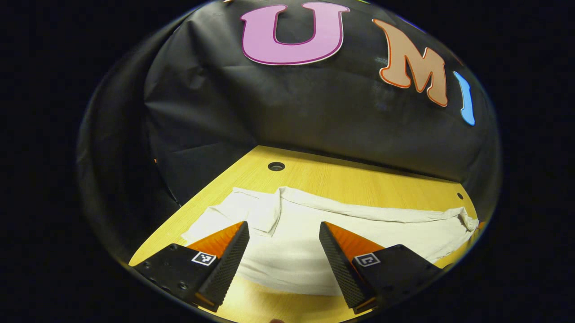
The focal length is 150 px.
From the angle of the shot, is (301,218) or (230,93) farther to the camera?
(230,93)

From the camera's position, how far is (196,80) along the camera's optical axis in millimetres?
344

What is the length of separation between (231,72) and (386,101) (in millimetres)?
448

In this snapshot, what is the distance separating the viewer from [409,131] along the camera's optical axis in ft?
1.002

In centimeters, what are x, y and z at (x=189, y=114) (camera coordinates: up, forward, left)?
(20.2, 40.4, 35.8)

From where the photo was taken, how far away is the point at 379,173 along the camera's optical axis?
1.388 ft

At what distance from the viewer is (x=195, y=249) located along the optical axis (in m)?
0.074

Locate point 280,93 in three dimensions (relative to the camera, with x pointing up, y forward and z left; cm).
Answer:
(21.7, 35.2, 1.9)

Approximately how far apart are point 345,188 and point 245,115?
402 mm

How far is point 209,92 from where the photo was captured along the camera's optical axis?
15.22 inches

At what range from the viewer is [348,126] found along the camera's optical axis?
0.369 metres

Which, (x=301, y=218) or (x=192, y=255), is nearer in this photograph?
(x=192, y=255)

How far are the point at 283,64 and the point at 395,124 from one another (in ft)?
1.168

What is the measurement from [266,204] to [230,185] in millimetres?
130

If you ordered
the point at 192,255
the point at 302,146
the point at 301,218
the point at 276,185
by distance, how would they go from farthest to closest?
the point at 302,146
the point at 276,185
the point at 301,218
the point at 192,255

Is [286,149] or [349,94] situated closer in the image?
[349,94]

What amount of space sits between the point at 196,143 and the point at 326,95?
487 millimetres

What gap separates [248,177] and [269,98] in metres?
0.266

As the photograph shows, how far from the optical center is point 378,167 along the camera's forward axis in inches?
18.04

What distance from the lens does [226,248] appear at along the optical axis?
3.41 inches

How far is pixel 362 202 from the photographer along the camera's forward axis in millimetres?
316

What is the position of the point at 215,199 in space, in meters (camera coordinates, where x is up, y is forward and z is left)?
(-0.099, 0.309, 0.175)

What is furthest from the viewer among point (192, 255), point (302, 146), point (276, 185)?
point (302, 146)
